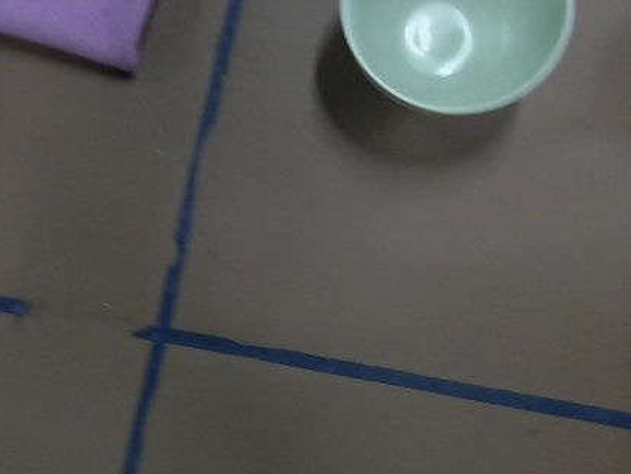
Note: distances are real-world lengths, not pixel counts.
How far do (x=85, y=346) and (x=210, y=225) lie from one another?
0.111 metres

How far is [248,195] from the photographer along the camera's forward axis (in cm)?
45.2

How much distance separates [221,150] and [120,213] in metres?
0.078

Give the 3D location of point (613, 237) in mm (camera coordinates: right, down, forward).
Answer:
(191, 0, 465)

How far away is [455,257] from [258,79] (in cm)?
17.3

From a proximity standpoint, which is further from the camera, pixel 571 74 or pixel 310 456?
pixel 571 74

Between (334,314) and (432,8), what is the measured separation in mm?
207

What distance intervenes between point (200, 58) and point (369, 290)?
189 mm

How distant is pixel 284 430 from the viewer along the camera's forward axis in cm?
44.2

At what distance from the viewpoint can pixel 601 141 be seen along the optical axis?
470mm

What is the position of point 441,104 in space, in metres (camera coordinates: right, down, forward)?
(0.077, -0.081, 0.434)

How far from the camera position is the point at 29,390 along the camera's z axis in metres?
0.432

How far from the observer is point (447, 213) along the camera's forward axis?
461mm

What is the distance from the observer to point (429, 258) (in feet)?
1.501

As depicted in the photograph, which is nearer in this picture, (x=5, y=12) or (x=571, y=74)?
(x=5, y=12)

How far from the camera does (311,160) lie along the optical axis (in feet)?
1.500

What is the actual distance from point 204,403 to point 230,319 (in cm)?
5.6

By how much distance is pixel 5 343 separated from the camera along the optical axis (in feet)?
1.420

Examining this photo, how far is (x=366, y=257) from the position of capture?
455 millimetres

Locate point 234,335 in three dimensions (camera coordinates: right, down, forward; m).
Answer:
(-0.052, 0.063, 0.444)
